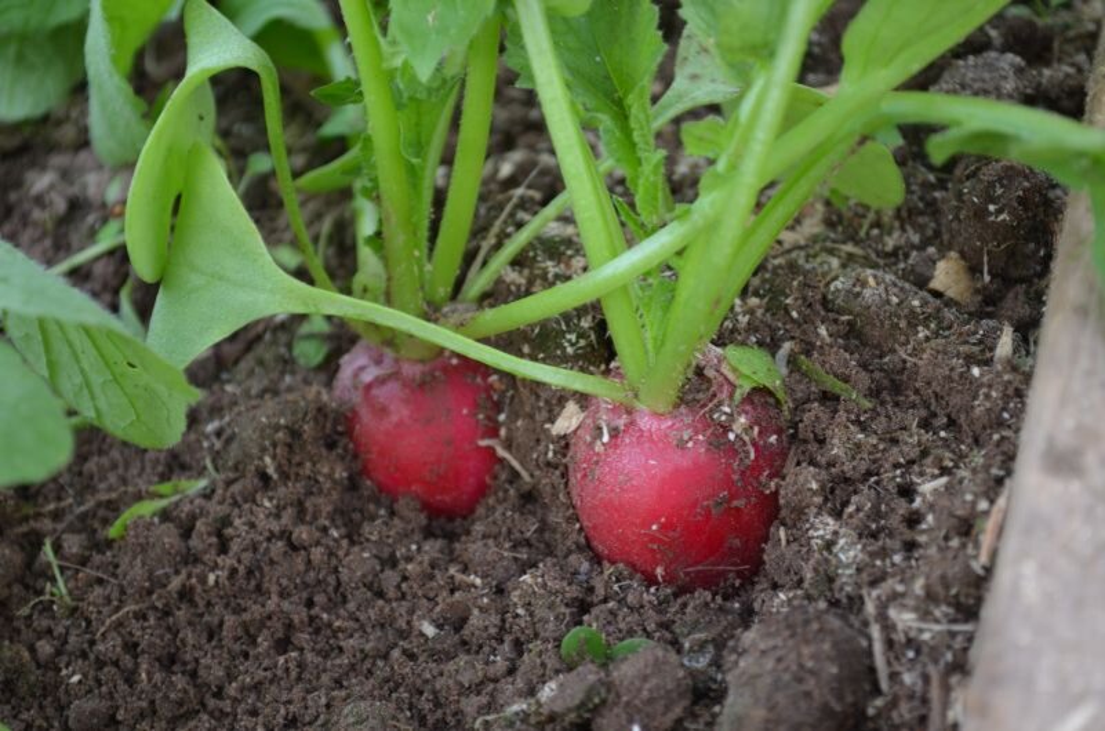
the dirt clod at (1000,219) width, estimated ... 2.1 cm.
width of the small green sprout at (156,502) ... 0.4 cm.
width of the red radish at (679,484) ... 3.1 cm.
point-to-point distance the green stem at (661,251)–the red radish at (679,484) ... 3.7 cm.
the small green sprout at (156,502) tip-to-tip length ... 1.8 cm.
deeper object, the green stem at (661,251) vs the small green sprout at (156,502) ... The small green sprout.
